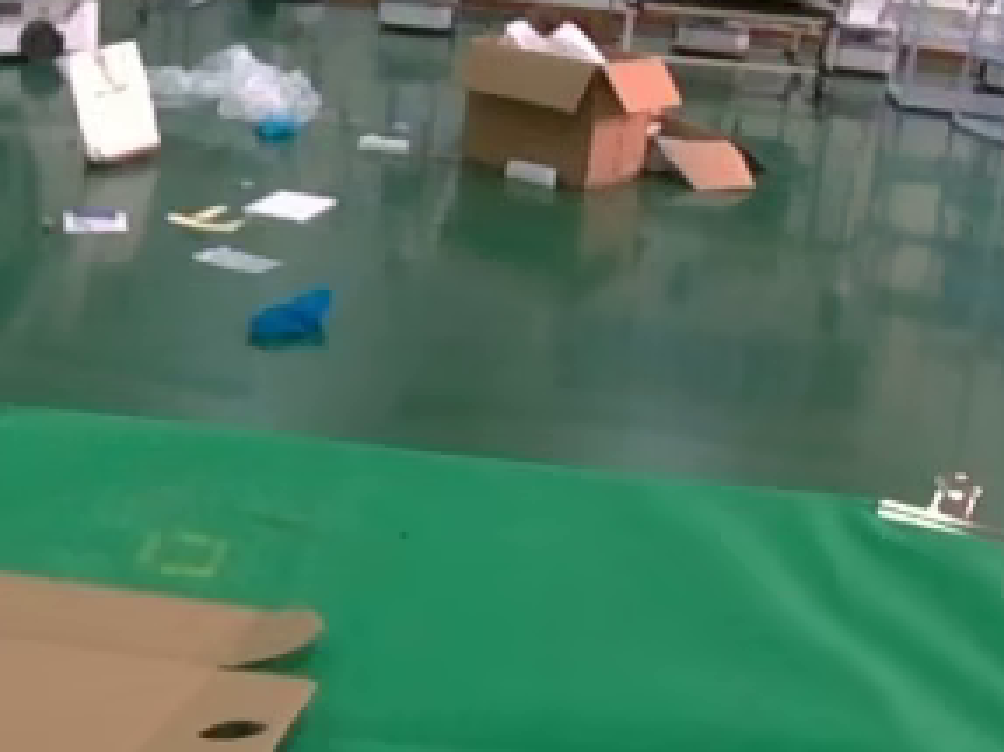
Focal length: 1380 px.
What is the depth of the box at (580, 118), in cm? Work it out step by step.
Actual size ~ 63.1 cm
Endpoints: (465, 105), (649, 127)
Apparent size = sqrt((649 - 465)**2 + (127 - 105)**2) = 185 px
Distance = focal length * actual size / apparent size = 1380 * 63.1 / 185 = 470.7 cm
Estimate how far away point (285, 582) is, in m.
0.664
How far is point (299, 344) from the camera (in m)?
2.995
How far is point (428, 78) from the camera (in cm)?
591.2
